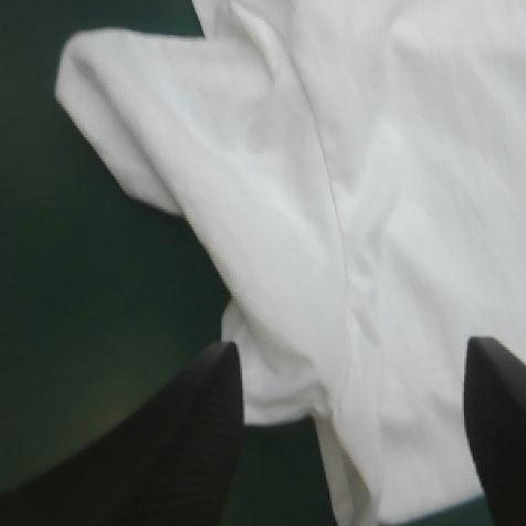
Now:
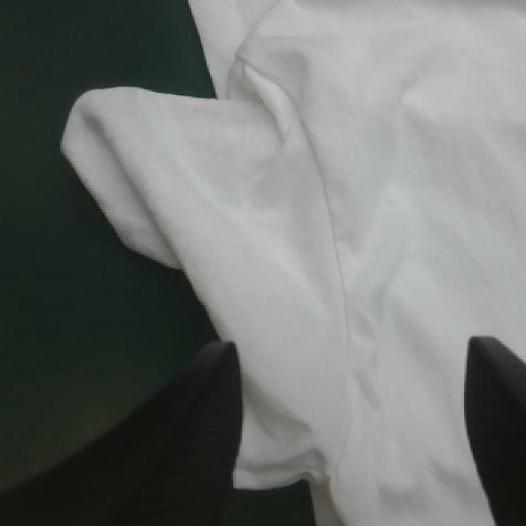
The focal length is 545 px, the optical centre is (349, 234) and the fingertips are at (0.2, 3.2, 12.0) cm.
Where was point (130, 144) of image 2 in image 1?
[123, 89]
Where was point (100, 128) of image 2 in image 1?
[92, 74]
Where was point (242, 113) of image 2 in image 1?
[231, 52]
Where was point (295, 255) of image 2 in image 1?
[292, 196]
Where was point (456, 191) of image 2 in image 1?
[448, 125]
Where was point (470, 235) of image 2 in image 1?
[463, 171]
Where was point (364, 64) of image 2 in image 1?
out of view
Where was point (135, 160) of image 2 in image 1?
[129, 106]
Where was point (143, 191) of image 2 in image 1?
[139, 137]
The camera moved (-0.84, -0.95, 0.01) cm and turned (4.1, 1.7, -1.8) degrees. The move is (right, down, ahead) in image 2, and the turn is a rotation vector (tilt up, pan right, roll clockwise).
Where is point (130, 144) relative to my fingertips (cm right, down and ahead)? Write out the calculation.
Match in image 1: (123, 89)
Lens distortion: small
Corrected for the turn = (123, 89) rotated by (-4.1, -1.7, 1.8) degrees = (112, 121)
Shift in y = 121 - 144 = -23 px
Pixels from centre = 121 - 234 = -113 px
Depth = (focal length * move down - pixels from centre * move ahead) / shift = (545 * (-0.95) - (-113) * 0.01) / (-23) = (-517.75 - (-1.13)) / (-23) = -516.62 / (-23) = 22.5 cm
Right of the camera = (x - centre x) * depth / focal length = (130 - 349) * 22.5 / 545 = -9.0 cm
Down from the camera = (y - centre y) * depth / focal length = (144 - 234) * 22.5 / 545 = -3.7 cm
Offset = (right, down, depth) - fingertips = (-9.0, -3.7, 22.5) - (0.2, 3.2, 12.0) = (-9.2, -6.9, 10.5) cm
Between the fingers? no
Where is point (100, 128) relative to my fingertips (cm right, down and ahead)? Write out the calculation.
Match in image 1: (92, 74)
Lens distortion: small
Corrected for the turn = (92, 74) rotated by (-4.1, -1.7, 1.8) degrees = (82, 105)
Shift in y = 105 - 128 = -23 px
Pixels from centre = 105 - 234 = -129 px
Depth = (focal length * move down - pixels from centre * move ahead) / shift = (545 * (-0.95) - (-129) * 0.01) / (-23) = (-517.75 - (-1.29)) / (-23) = -516.46 / (-23) = 22.5 cm
Right of the camera = (x - centre x) * depth / focal length = (100 - 349) * 22.5 / 545 = -10.3 cm
Down from the camera = (y - centre y) * depth / focal length = (128 - 234) * 22.5 / 545 = -4.4 cm
Offset = (right, down, depth) - fingertips = (-10.3, -4.4, 22.5) - (0.2, 3.2, 12.0) = (-10.5, -7.6, 10.5) cm
Between the fingers? no
